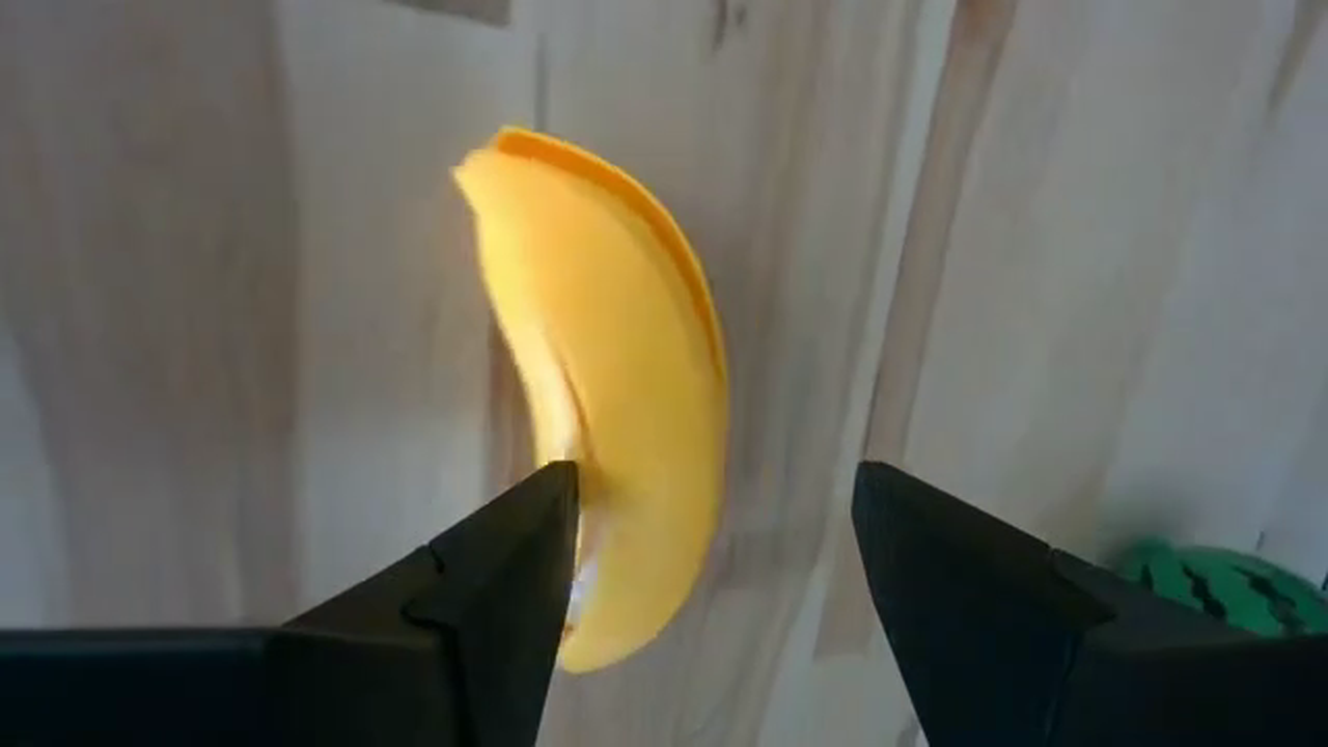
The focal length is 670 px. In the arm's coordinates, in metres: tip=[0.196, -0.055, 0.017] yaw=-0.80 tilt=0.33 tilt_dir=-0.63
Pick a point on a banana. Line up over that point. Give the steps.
Banana: pixel (613, 395)
Going straight down, the gripper lands at: (708, 471)
Gap right in the picture ~ -0.016 m
Gap up in the picture ~ 0.015 m
Picture right, in the arm's axes = (cos(yaw), sin(yaw)) = (cos(-0.80), sin(-0.80)) = (0.697, -0.717)
Picture up, in the arm's axes = (-sin(yaw), cos(yaw)) = (0.717, 0.697)
Move = gap right * picture right + gap up * picture up = -0.016 * (0.697, -0.717) + 0.015 * (0.717, 0.697) = (0.000, 0.022) m
New position = tip + move = (0.196, -0.055) + (0.000, 0.022) = (0.196, -0.033) m
Distance to move = sqrt(0.000**2 + 0.022**2) = 0.022 m
Already lined up (within 0.02 m)? 0.022 >= 0.02, so no
